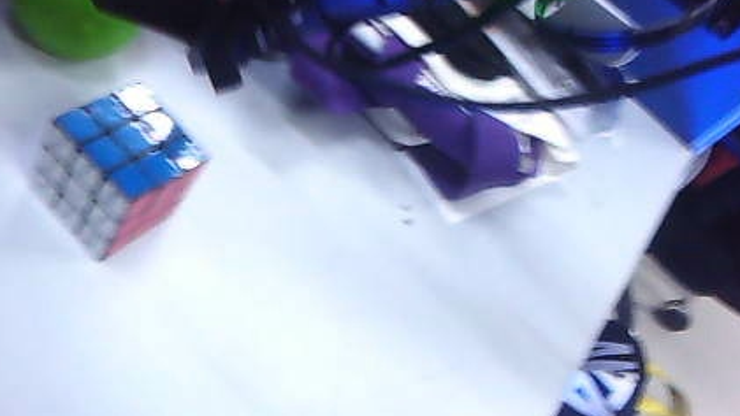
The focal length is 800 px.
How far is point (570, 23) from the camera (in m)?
0.636
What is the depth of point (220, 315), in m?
0.428
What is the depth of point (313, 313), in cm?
45.6
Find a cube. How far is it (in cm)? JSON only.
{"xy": [118, 164], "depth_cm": 38.0}
